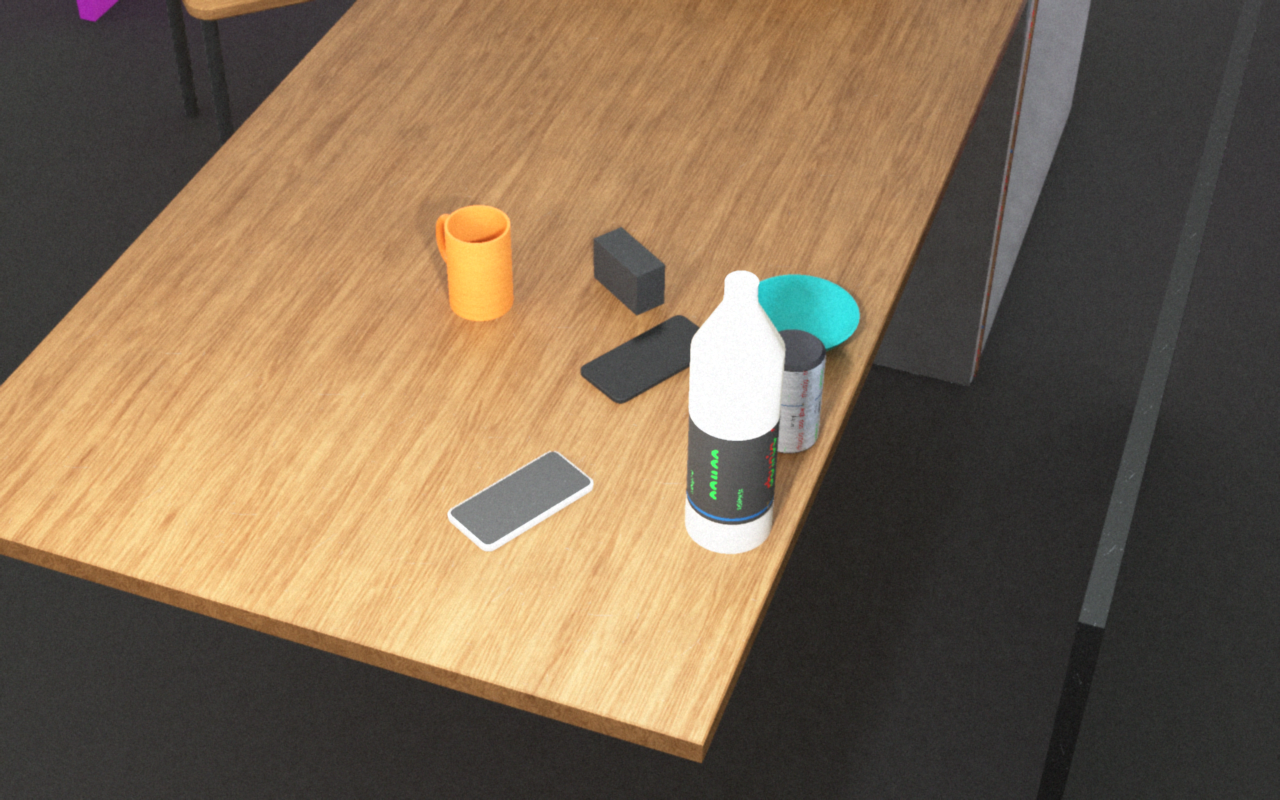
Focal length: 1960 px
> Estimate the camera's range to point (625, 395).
212 cm
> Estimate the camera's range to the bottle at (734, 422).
184 cm
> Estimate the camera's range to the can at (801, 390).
200 cm
